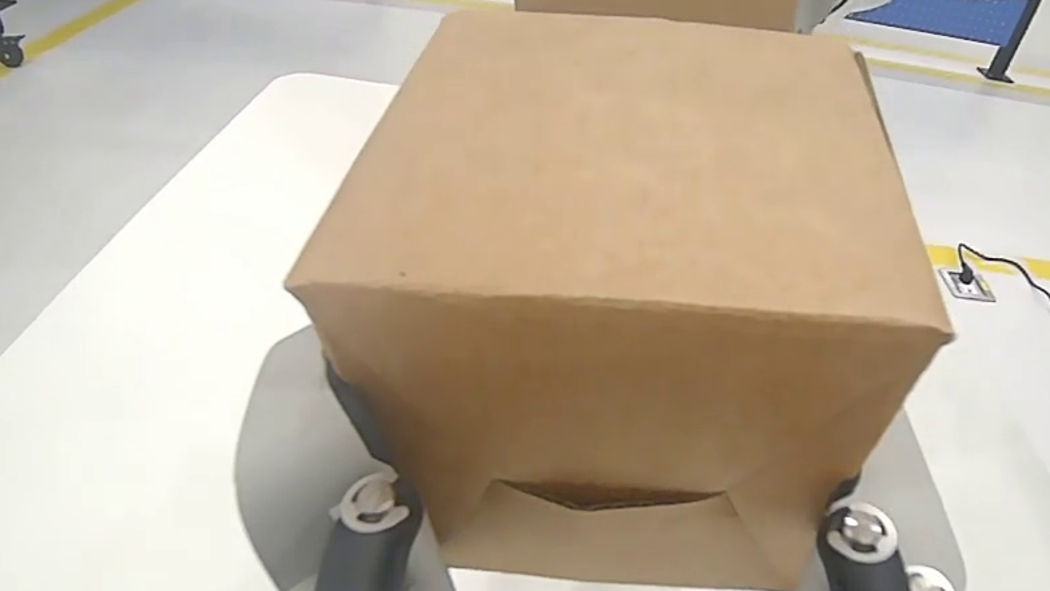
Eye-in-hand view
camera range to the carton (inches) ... 3
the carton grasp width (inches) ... 3
